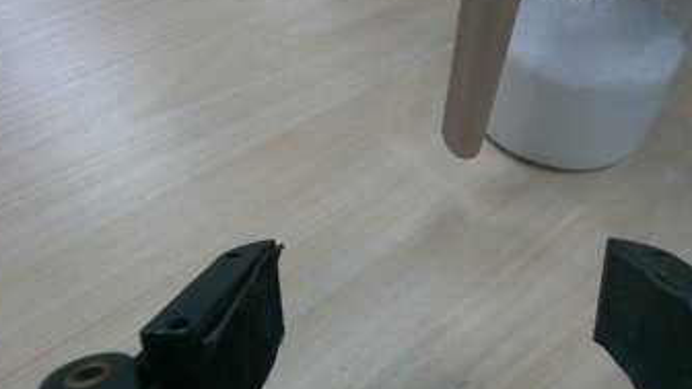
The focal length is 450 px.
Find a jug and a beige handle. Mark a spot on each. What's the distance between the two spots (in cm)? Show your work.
Jug: at (583, 73), depth ≈ 15.4 cm
Beige handle: at (482, 38), depth ≈ 12.8 cm
Difference in the image plane ≈ 4.0 cm
Depth difference = 15.4 − 12.8 = 2.6 cm
Distance = √(difference in the image plane² + depth difference²) = √(4.0² + 2.6²) = 4.8 cm
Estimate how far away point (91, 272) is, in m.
0.16
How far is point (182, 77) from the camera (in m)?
0.22
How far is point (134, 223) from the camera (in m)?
0.17
